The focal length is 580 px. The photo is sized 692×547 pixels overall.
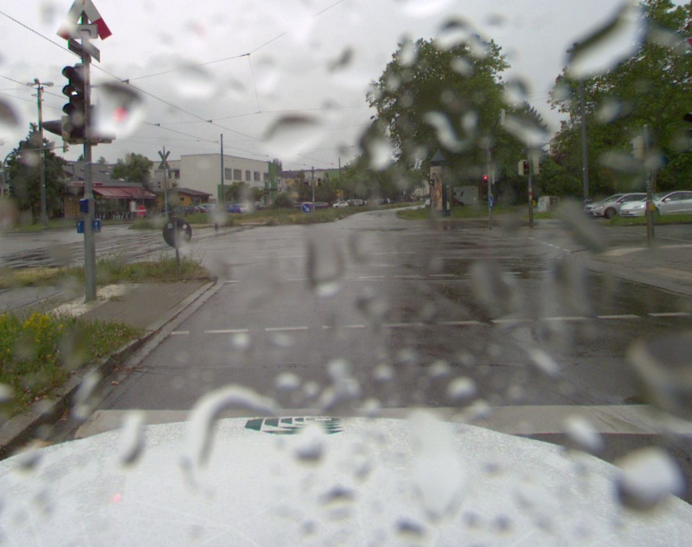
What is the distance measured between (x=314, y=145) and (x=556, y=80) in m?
18.8

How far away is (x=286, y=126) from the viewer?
35.0 meters

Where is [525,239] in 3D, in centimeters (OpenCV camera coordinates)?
(567, -115, 1955)

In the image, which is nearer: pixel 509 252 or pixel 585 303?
pixel 585 303

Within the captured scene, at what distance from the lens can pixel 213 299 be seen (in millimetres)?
8829

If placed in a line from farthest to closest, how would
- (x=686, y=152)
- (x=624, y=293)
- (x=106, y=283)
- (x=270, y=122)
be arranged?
(x=686, y=152)
(x=270, y=122)
(x=106, y=283)
(x=624, y=293)

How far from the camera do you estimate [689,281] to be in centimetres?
1043

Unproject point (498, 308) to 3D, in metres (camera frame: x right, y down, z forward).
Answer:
(1.97, 0.42, 8.16)

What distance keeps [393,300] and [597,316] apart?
2.66 m

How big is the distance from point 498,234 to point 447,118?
97.3 ft

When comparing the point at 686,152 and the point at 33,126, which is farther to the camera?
the point at 686,152

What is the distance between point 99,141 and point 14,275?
189 inches

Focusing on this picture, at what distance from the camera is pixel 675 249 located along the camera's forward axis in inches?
606

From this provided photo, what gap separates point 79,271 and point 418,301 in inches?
270

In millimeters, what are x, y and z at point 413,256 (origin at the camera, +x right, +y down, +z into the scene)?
(1625, -474, 15088)

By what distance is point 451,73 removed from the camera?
1904 inches

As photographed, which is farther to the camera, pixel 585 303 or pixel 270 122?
pixel 270 122

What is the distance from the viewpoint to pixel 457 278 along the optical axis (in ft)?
36.8

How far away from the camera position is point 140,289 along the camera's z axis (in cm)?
966

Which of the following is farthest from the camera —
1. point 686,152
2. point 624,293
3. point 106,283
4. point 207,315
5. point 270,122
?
point 686,152

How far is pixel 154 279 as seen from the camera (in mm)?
10576

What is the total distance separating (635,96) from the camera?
43.1 meters

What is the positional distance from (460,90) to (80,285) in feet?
142
